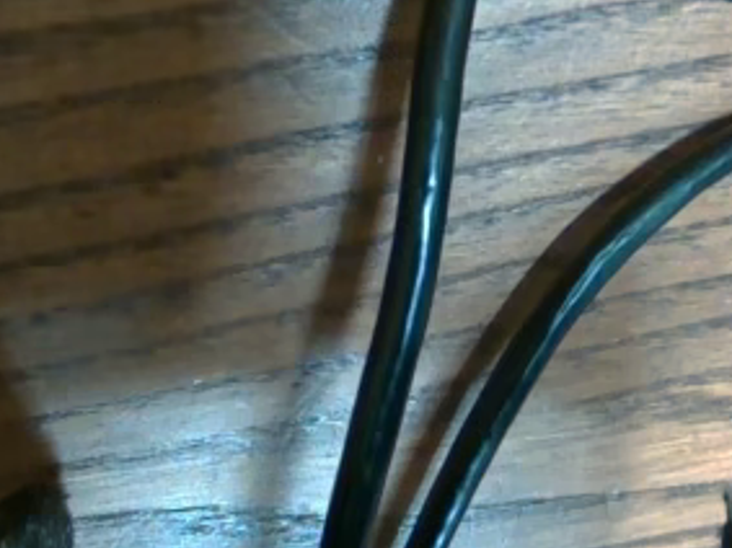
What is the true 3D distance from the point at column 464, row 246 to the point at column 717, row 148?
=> 3.4 centimetres
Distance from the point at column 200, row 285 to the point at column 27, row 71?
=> 2.8 centimetres
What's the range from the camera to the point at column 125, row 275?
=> 9.2 centimetres
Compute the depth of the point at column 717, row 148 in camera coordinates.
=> 10.0 centimetres
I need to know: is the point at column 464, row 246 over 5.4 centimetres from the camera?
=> yes
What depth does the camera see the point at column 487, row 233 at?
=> 9.9 centimetres
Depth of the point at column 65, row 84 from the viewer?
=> 8.4 centimetres
